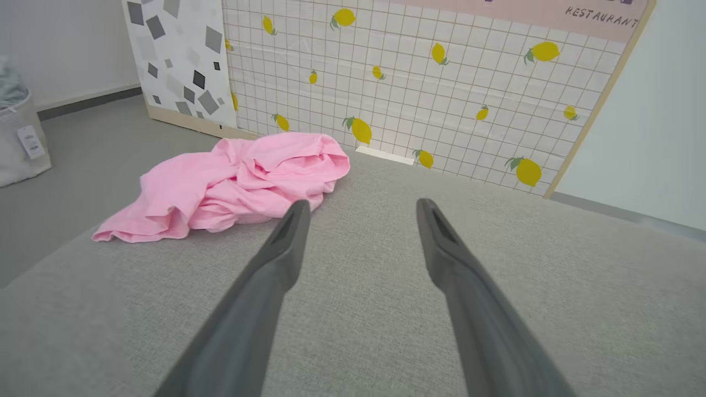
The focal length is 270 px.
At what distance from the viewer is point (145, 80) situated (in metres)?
1.22

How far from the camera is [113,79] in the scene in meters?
1.45

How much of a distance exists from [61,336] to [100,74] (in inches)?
71.06

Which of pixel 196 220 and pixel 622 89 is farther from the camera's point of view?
pixel 622 89

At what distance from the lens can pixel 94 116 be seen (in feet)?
4.43

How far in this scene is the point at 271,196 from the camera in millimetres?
290

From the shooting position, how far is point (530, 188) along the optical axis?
89.2 centimetres

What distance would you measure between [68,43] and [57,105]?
1.006 feet

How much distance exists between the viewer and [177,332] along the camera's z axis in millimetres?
204

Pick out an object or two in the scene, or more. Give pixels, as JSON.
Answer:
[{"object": "pale bin", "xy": [17, 138]}]

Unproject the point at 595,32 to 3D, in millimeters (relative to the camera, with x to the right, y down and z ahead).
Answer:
(625, -397, 658)

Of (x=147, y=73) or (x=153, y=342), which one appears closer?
(x=153, y=342)

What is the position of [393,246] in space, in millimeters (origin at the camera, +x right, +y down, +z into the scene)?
(46, 66, 298)

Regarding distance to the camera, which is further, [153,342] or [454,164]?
[454,164]

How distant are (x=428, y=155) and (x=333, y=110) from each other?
1.273 ft

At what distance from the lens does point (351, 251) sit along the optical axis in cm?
28.6

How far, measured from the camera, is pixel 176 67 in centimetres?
112.7

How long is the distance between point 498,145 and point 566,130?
0.19m
